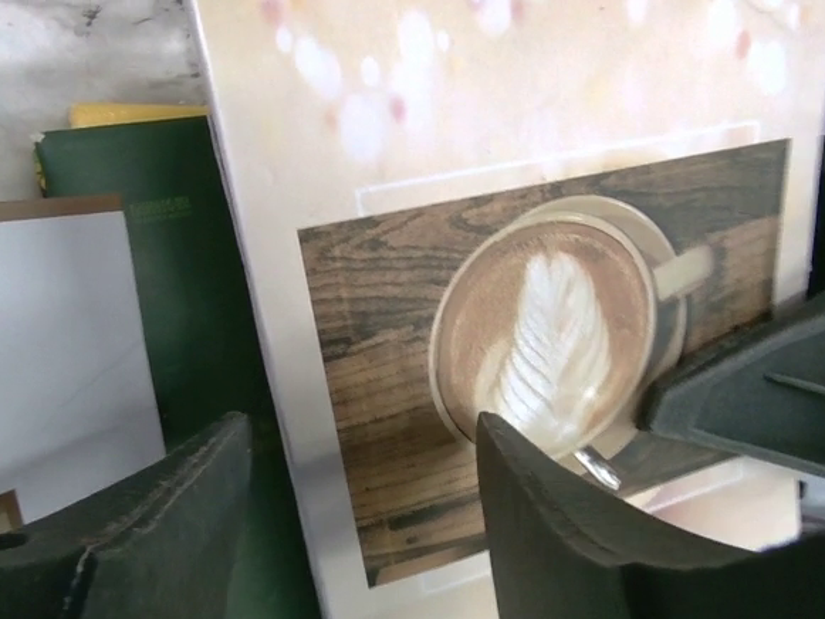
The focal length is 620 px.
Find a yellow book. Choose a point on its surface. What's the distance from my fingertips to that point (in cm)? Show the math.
Where the fingertips would meet: pixel (362, 425), depth ~ 14.9 cm
Yellow book: pixel (100, 110), depth ~ 18.5 cm
Forward = object depth - fingertip depth = 18.5 - 14.9 = 3.6 cm
Right of the fingertips ~ -8.2 cm
Down from the fingertips ~ -9.1 cm
Distance = sqrt(forward**2 + right**2 + down**2) = sqrt(3.6**2 + (-8.2)**2 + (-9.1)**2) = 12.8 cm
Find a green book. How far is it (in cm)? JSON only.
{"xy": [145, 162], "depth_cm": 16.9}
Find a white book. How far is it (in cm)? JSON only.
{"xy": [521, 166], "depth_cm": 14.6}
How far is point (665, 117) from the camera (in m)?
0.158
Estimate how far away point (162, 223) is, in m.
0.173
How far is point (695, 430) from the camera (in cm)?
17.3
